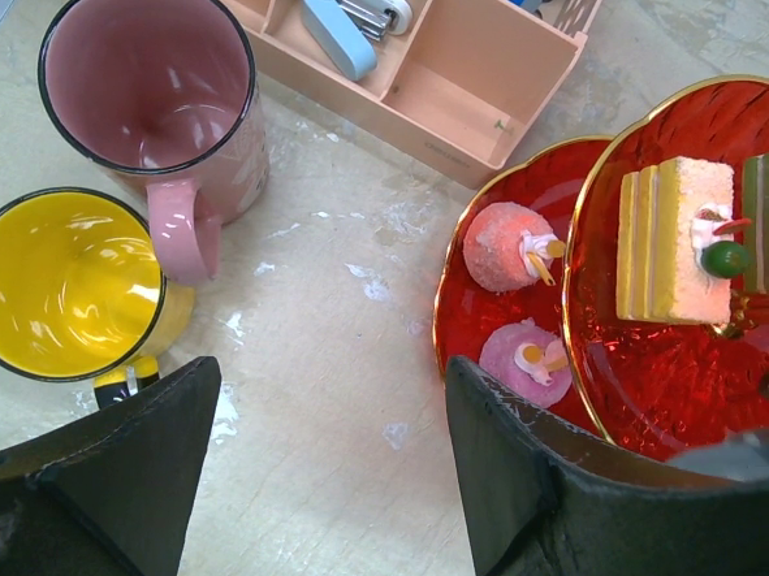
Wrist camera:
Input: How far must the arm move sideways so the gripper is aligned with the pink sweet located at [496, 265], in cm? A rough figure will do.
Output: Right 9 centimetres.
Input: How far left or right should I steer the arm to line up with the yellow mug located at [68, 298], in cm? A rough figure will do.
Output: Left 16 centimetres.
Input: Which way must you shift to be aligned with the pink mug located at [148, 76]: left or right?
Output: Left.
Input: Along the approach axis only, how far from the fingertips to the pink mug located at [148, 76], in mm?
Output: 177 millimetres.
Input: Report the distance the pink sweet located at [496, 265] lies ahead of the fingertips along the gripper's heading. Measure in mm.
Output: 128 millimetres.
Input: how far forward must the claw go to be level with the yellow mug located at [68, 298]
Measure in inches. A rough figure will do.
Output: 4 inches.
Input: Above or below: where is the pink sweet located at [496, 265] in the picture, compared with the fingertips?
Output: Above.
